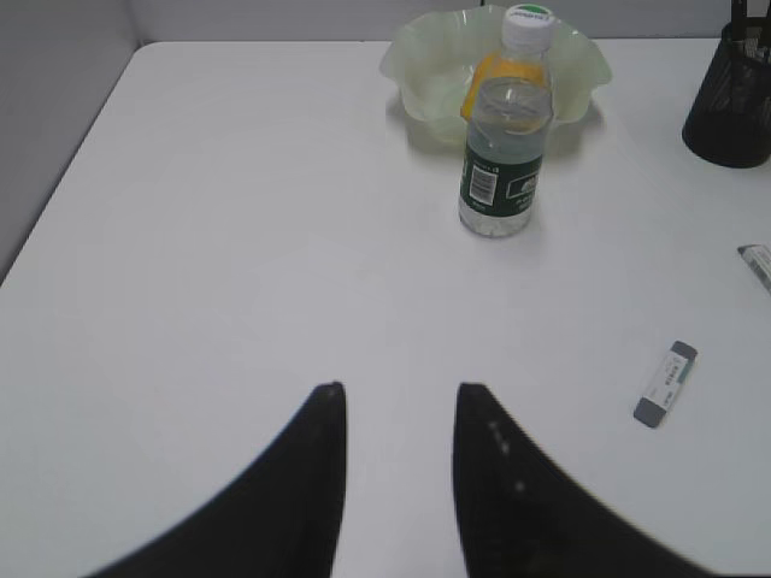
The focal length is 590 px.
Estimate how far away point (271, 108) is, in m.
0.597
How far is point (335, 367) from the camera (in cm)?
39.8
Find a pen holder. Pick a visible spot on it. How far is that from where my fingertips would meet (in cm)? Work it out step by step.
Where the fingertips would meet: pixel (398, 442), depth ≈ 12.0 cm
Pen holder: pixel (727, 129), depth ≈ 51.0 cm
Ahead = object depth − fingertip depth = 51.0 − 12.0 = 39.0 cm
Right of the fingertips ≈ 28.8 cm
Down from the fingertips ≈ -15.3 cm
Distance = √(ahead² + right² + down²) = √(39.0² + 28.8² + (-15.3)²) = 50.8 cm
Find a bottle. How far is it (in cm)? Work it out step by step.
Pixel: (512, 113)
Opposite edges: (470, 117), (548, 124)
Size in pixels = √((548 − 470)² + (124 − 117)²) = 78 px
True size ≈ 5.3 cm
Distance from the camera = focal length × true size ÷ size in pixels = 590 × 5.3 ÷ 78 = 40.1 cm
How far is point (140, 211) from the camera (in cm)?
50.1
